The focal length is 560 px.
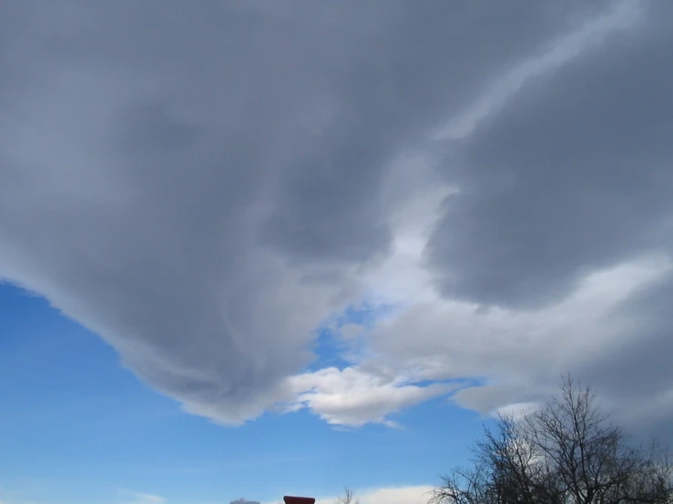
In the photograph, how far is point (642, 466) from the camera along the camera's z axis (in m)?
32.4

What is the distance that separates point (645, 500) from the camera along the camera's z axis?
2988 cm

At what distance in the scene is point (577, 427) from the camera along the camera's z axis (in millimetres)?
34125

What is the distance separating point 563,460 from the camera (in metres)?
33.3

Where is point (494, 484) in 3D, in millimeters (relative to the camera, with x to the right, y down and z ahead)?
(9954, 14616, 35344)

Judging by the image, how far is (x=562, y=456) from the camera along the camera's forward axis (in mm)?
33438

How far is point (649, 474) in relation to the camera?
33.5 meters

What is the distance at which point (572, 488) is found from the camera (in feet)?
104

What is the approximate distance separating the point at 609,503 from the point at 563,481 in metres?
2.77

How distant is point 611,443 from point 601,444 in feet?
2.08

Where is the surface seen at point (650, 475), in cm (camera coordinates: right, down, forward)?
(1879, 1337, 3366)

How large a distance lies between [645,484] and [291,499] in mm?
26321

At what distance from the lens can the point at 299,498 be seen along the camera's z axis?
1733 cm

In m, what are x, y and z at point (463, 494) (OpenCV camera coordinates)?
(8.83, 16.81, 38.97)

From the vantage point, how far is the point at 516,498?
106ft
